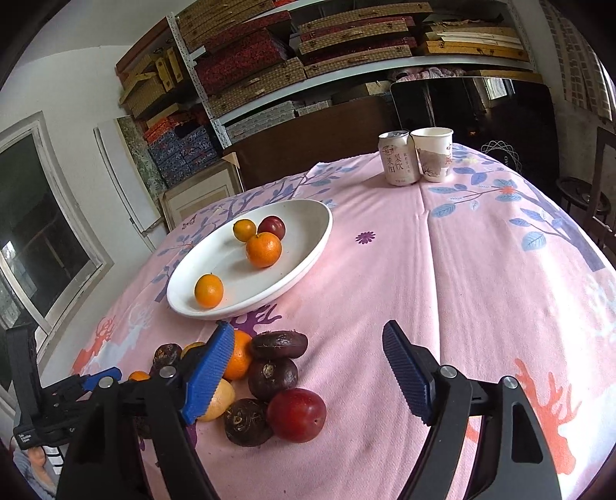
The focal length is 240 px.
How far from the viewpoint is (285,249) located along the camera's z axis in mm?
325

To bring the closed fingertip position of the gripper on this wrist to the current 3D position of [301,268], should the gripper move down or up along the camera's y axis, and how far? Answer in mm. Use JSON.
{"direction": "up", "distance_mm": 31}

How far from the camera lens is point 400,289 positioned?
20.9cm

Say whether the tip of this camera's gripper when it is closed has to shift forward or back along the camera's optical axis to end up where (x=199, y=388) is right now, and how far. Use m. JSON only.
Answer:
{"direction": "back", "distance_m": 0.060}

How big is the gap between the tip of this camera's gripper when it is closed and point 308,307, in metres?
0.106

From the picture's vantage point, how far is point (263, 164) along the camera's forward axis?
45.96 inches

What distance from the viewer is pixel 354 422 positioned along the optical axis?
13.1 cm

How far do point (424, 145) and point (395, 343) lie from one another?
0.337 meters

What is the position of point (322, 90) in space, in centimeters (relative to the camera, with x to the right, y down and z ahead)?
(6.7, -94.7, 105.7)

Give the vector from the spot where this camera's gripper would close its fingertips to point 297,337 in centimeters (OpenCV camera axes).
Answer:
(-1.1, 2.3, 5.1)

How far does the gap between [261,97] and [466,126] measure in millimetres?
2013

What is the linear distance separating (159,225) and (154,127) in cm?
70.3

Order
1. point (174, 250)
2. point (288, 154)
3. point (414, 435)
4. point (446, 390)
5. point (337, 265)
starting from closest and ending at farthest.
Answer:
1. point (446, 390)
2. point (414, 435)
3. point (337, 265)
4. point (174, 250)
5. point (288, 154)

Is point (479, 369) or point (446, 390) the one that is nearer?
point (446, 390)

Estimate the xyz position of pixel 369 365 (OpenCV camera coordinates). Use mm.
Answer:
(45, 78, 162)

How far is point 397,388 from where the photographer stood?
139mm

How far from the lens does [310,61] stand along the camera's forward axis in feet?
2.760

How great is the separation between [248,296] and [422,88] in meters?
1.076

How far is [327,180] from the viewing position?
1.635ft

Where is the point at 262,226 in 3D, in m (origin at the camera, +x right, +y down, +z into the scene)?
(-0.067, -0.050, 0.328)

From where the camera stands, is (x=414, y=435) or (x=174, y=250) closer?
(x=414, y=435)

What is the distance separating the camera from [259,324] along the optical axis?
0.237 metres

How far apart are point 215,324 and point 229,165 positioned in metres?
1.124

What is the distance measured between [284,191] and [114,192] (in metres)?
1.280

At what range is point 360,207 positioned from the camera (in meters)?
0.357

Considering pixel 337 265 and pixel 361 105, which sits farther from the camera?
pixel 361 105

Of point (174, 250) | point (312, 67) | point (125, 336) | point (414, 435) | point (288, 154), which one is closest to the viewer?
point (414, 435)
